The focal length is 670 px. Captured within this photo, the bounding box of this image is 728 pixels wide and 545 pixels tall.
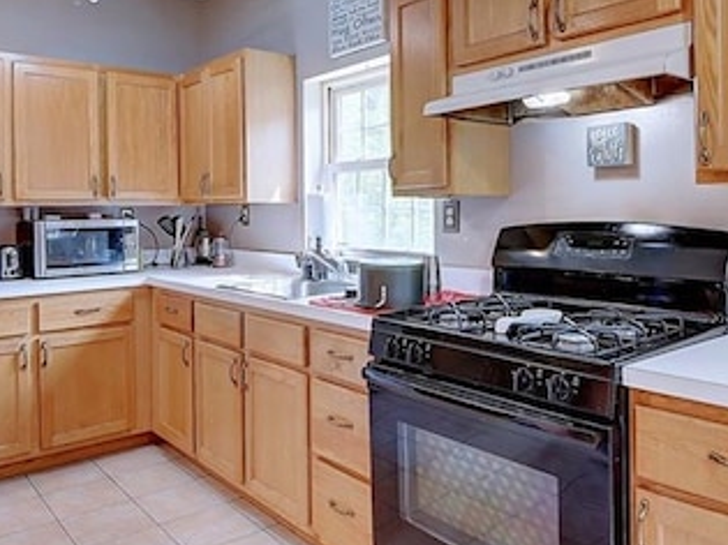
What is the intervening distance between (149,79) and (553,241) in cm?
264

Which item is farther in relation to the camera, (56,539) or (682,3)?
(56,539)

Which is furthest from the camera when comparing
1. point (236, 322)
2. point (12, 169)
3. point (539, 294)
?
point (12, 169)

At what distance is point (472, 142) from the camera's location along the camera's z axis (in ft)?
7.60

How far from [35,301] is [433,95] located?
6.90ft

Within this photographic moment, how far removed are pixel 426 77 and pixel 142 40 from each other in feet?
8.25

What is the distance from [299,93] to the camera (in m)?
3.45

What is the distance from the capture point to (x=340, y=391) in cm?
226

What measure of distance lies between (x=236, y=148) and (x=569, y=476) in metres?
2.44

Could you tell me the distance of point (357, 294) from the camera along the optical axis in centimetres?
254

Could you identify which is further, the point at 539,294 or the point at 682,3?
the point at 539,294

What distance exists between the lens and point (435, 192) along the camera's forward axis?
236cm

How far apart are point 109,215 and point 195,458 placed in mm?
1589

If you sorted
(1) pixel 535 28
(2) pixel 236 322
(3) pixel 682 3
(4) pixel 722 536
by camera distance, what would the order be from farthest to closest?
1. (2) pixel 236 322
2. (1) pixel 535 28
3. (3) pixel 682 3
4. (4) pixel 722 536

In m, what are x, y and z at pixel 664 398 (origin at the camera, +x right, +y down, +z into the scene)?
(0.62, 0.25, 1.42)

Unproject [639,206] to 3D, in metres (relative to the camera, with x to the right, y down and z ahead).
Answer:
(0.84, -0.21, 2.06)

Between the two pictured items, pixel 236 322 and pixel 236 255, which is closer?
pixel 236 322

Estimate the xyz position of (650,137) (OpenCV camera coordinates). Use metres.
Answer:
(0.87, -0.41, 2.01)

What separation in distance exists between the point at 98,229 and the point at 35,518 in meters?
1.48

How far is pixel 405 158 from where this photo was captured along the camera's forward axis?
7.99 ft

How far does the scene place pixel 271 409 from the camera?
261cm

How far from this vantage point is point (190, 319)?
310 cm

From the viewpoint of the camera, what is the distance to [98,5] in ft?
12.7
